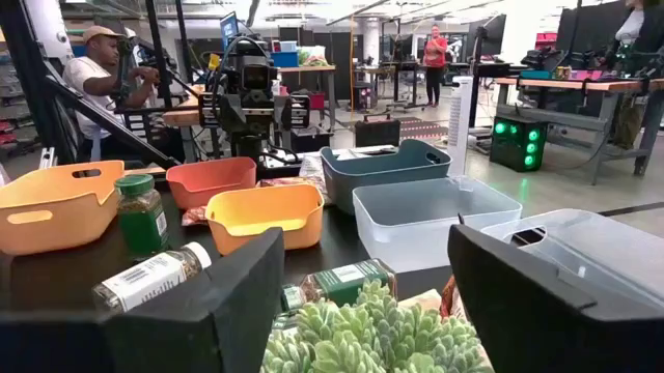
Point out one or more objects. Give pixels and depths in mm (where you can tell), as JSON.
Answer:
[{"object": "bottle", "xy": [150, 277], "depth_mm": 329}, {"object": "green jar", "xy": [140, 211], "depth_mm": 417}, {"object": "plant", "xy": [363, 332]}]

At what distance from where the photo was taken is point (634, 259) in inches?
12.04

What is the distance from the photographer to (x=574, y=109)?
3.14m

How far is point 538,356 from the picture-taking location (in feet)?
0.22

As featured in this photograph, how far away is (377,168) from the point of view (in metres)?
0.65

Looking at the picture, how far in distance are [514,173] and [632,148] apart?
113.2cm

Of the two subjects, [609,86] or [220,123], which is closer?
[220,123]

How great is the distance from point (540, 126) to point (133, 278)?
3.46 meters

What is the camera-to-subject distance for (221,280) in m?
0.07

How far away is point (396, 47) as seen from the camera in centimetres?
414.1

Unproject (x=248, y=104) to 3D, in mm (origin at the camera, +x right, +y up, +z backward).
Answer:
(-138, 136, -555)

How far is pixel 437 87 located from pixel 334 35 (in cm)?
143.8

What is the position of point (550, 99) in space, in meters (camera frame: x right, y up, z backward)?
(2.174, 0.859, -3.305)

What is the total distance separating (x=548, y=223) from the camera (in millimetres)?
340

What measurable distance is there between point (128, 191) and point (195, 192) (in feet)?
0.54

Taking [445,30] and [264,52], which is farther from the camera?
[445,30]

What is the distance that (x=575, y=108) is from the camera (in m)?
3.13

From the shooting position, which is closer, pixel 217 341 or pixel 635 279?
pixel 217 341
